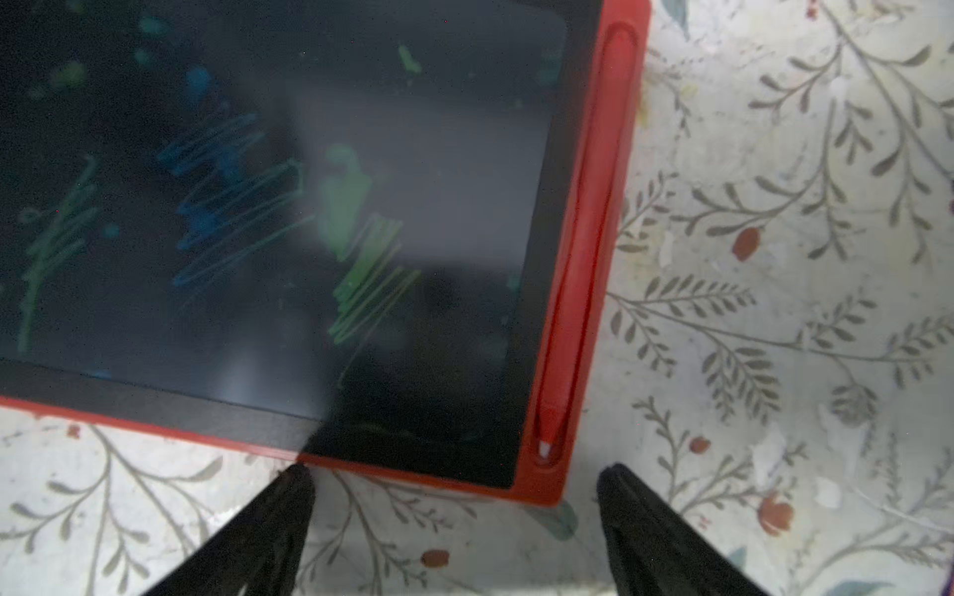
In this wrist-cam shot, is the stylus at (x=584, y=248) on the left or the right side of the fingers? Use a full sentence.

The stylus at (x=584, y=248) is positioned to the gripper's right.

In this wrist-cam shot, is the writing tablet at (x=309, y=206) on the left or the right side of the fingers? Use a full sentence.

The writing tablet at (x=309, y=206) is positioned to the gripper's left.

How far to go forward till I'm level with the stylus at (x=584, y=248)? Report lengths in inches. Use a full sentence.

For the fingertips to be even with the stylus at (x=584, y=248), the arm must advance 1.2 in.

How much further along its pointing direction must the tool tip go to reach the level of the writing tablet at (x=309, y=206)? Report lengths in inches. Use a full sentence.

Moving straight along its axis, the tool tip reaches the level of the writing tablet at (x=309, y=206) after 1.2 in.

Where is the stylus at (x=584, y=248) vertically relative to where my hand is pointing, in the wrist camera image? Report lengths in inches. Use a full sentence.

According to the wrist camera, the stylus at (x=584, y=248) sits relative to the claw's center line at 2.1 in up.

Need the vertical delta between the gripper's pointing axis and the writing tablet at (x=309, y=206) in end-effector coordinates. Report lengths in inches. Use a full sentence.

In the tool frame, the up-or-down offset from the tool line to the writing tablet at (x=309, y=206) is 2.6 in up.

